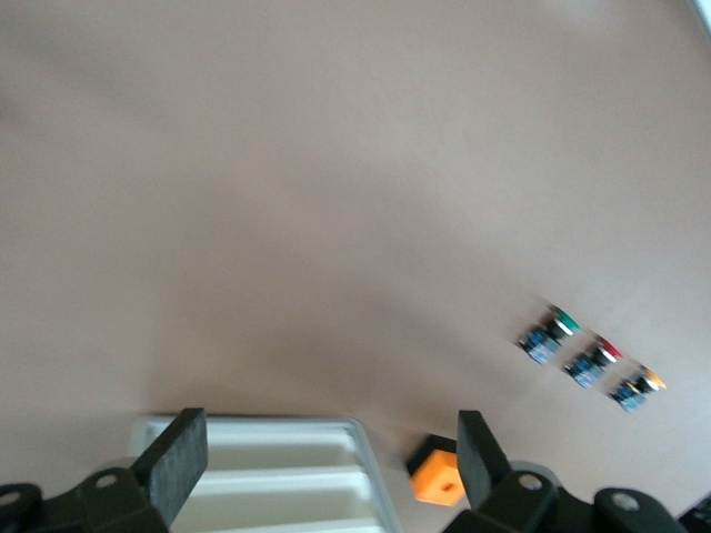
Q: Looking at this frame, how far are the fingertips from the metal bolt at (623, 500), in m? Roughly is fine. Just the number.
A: 0.10
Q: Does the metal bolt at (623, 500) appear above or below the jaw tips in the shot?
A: below
